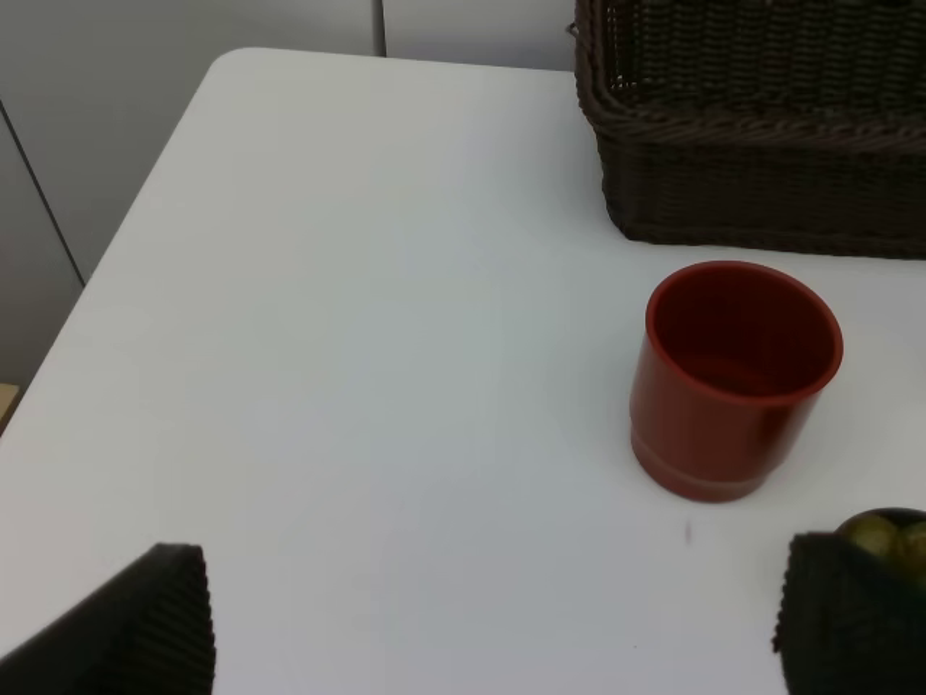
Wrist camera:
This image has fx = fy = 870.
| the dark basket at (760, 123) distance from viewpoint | 43 centimeters |
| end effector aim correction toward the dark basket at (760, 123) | right 14 centimeters / up 1 centimeter |
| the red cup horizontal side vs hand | right |
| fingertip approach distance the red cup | 29 centimeters |
